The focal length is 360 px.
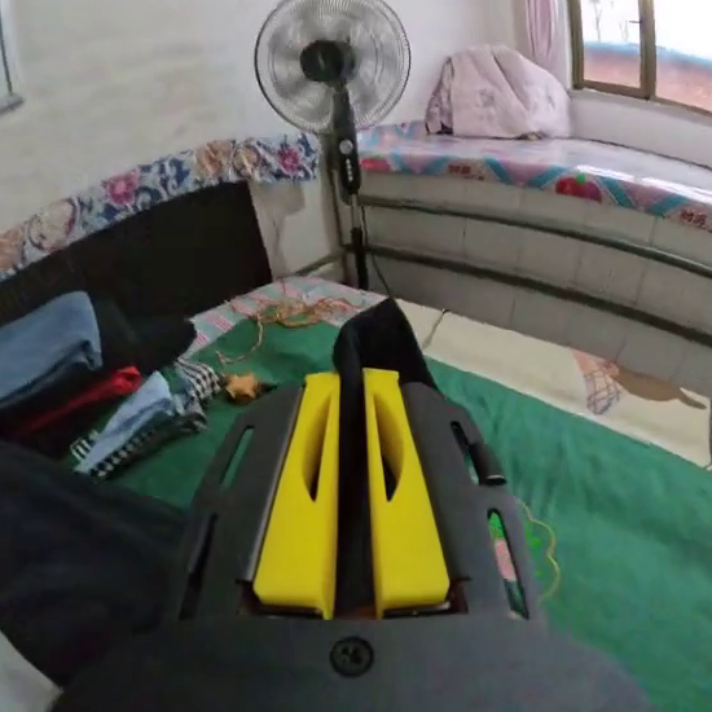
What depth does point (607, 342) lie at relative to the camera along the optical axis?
46.67 inches

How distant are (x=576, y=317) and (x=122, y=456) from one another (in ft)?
4.954

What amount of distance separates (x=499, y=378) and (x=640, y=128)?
2762 mm

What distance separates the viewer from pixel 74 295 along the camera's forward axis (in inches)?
28.51

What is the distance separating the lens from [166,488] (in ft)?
2.169

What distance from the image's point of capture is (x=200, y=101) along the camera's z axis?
108.1cm

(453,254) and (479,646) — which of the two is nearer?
(479,646)

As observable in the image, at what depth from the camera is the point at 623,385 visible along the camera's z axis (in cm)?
70.8

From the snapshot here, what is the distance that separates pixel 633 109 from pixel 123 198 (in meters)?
3.259

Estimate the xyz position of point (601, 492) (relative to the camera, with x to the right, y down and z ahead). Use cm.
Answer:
(41.8, 22.6, 50.4)

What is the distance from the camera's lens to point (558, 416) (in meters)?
0.654

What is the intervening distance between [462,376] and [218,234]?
99.6 cm

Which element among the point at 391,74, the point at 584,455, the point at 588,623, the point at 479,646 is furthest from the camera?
the point at 391,74

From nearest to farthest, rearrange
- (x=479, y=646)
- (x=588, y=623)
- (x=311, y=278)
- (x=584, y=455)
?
(x=479, y=646), (x=588, y=623), (x=584, y=455), (x=311, y=278)

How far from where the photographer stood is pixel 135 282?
1.075 metres

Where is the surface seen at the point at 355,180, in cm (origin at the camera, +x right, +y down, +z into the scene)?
(-0.4, -65.0, 126.6)

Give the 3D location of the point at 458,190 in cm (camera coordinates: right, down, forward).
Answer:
(39.8, -64.9, 131.4)

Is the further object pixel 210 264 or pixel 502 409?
pixel 210 264

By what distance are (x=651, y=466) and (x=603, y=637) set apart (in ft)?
1.096

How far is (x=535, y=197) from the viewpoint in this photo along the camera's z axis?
1.128 m

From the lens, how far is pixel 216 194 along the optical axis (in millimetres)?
1180

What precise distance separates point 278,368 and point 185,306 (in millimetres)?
556

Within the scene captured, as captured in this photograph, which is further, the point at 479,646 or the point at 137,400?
the point at 137,400
